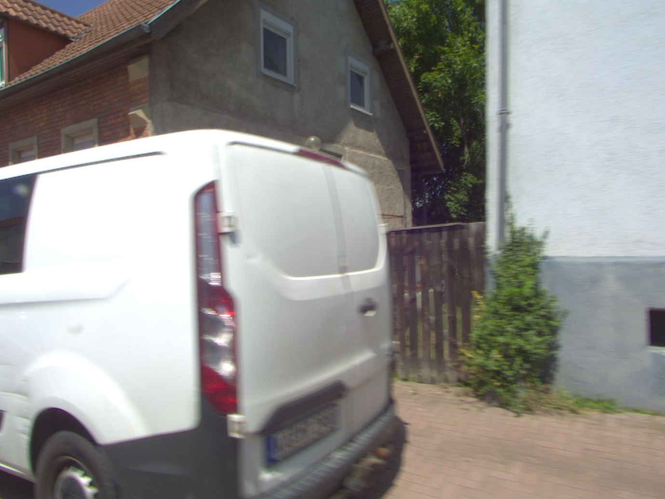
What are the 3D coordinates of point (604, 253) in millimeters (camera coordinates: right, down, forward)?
(2335, 36, 4177)

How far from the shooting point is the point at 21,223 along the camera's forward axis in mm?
2311

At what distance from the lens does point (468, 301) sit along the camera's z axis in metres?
4.87

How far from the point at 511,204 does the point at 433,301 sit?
124 centimetres

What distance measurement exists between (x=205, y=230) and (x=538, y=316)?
339 centimetres

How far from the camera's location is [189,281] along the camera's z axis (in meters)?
1.83

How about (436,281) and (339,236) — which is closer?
(339,236)

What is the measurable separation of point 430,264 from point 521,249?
0.95m

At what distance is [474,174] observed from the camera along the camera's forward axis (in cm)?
1870

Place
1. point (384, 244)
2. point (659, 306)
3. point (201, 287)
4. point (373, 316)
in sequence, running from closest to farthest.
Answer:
point (201, 287) → point (373, 316) → point (384, 244) → point (659, 306)

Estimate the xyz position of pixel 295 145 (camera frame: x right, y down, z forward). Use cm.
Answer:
(-18, -48, 228)

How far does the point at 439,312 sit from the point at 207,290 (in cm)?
363

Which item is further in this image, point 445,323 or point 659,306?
point 445,323

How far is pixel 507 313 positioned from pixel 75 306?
350 centimetres

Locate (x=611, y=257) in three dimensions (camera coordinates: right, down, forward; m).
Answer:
(2.39, 0.07, 4.16)

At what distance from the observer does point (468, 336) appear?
4.85 metres

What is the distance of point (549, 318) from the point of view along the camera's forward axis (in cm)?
420

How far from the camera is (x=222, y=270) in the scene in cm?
184

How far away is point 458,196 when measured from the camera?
52.5 ft

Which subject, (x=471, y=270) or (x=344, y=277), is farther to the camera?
(x=471, y=270)

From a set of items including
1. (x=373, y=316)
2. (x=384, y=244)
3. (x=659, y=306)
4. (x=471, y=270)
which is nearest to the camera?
(x=373, y=316)

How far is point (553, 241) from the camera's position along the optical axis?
14.5 ft

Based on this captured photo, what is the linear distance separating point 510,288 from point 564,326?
525 millimetres
